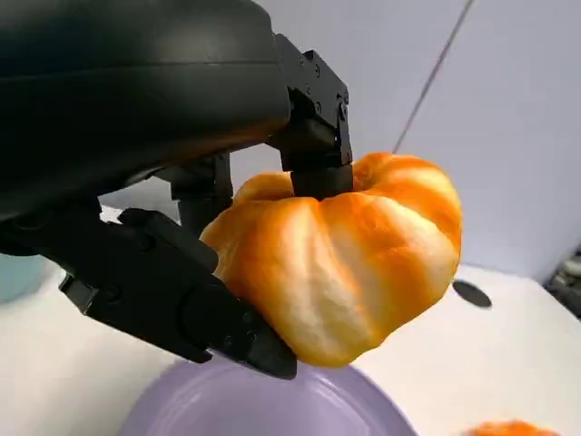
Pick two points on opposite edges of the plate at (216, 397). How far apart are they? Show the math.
Real size ≈ 17.1 cm
Edges: (142, 396), (386, 396)
Size in pixels = 386 - 142 = 244 px
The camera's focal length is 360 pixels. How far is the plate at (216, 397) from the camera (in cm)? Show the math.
Distance = focal length × real size / size in pixels = 360 × 17.1 / 244 = 25.2 cm
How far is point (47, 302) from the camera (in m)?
0.278
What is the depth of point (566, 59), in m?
0.411
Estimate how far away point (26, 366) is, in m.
0.232
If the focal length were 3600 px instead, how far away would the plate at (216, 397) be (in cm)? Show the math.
Distance = focal length × real size / size in pixels = 3600 × 17.1 / 244 = 252.3 cm
